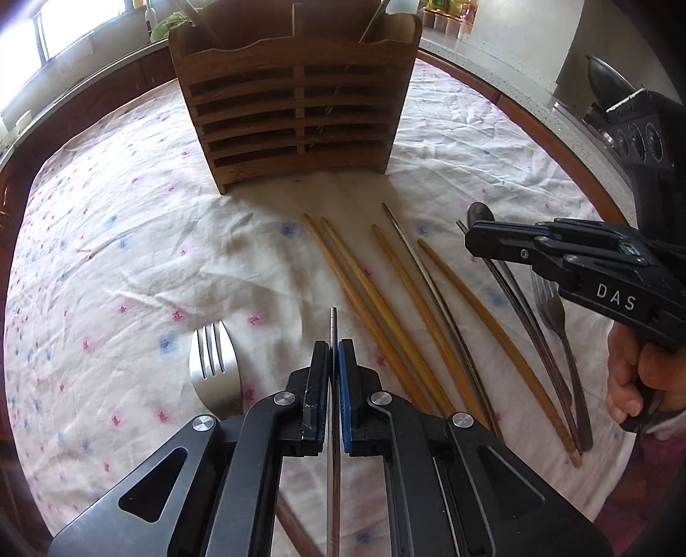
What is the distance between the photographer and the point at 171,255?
0.534ft

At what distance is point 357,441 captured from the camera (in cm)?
6.6

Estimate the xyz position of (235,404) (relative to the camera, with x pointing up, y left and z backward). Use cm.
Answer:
(-6.3, 4.8, -11.8)

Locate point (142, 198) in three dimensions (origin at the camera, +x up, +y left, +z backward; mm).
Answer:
(75, 169, -187)

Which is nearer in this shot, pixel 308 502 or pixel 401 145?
pixel 308 502

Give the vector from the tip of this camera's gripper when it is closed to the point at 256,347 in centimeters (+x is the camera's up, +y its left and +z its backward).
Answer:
(-0.2, 4.1, -0.9)

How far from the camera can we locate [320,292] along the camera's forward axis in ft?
0.514

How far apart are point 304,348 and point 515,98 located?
555 mm

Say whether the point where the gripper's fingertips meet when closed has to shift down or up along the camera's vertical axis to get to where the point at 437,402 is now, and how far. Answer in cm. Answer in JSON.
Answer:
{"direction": "down", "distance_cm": 3.3}

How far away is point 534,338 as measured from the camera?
14.8cm

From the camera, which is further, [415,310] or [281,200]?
[281,200]

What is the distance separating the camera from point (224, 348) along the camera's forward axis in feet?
0.436

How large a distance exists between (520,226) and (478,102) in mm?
356

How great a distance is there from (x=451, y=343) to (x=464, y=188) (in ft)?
0.481

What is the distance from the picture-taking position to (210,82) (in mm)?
110

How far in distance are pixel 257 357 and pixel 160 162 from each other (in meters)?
0.224

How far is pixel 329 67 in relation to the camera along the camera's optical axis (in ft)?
0.394

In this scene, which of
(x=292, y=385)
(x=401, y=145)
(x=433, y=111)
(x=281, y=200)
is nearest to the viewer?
(x=292, y=385)

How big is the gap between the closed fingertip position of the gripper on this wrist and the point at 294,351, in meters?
0.022

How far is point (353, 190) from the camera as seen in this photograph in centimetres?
19.6

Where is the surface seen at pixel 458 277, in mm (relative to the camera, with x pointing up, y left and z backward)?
(3, -87, -165)

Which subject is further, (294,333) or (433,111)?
(433,111)

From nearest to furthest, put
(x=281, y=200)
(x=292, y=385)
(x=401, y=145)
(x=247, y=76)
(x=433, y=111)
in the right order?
(x=292, y=385), (x=247, y=76), (x=281, y=200), (x=401, y=145), (x=433, y=111)

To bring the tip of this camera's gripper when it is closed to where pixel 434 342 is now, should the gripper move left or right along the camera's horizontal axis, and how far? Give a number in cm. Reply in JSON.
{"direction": "right", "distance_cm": 6.2}

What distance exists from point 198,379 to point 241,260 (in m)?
0.079

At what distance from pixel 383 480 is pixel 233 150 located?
0.225 metres

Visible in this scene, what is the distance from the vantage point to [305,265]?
6.46 inches
